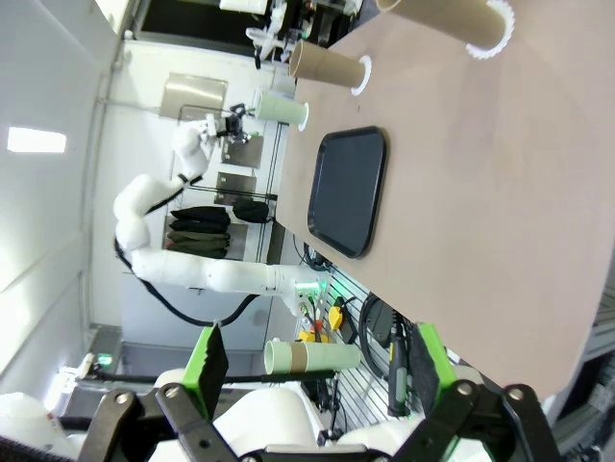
What's the straight distance from the surface at (45, 264) over to the surface at (189, 65)? [m]
Answer: About 3.10 metres.
What's the straight distance from the surface at (522, 375) over to the surface at (282, 274)? [m]
Answer: About 0.91 metres.
What's the straight distance from the surface at (79, 325) over to the surface at (250, 333)? [m]
Answer: About 2.37 metres.
From this vantage point, how far off is the surface at (430, 299)? [m]
Answer: 0.47 metres, roughly.
